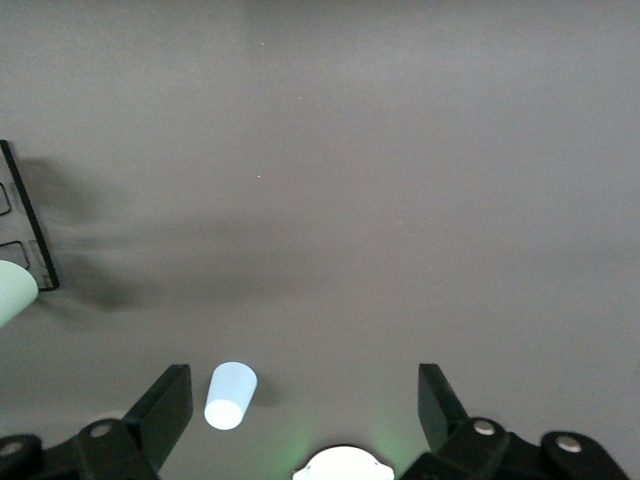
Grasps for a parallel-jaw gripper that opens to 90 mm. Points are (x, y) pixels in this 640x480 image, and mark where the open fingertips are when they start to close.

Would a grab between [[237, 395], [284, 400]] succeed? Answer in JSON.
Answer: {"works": false, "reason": "finger_hits_object"}

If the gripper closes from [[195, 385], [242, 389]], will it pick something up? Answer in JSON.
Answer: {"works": false, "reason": "slips"}

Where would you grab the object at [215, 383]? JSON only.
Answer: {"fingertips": [[202, 393], [254, 406]]}

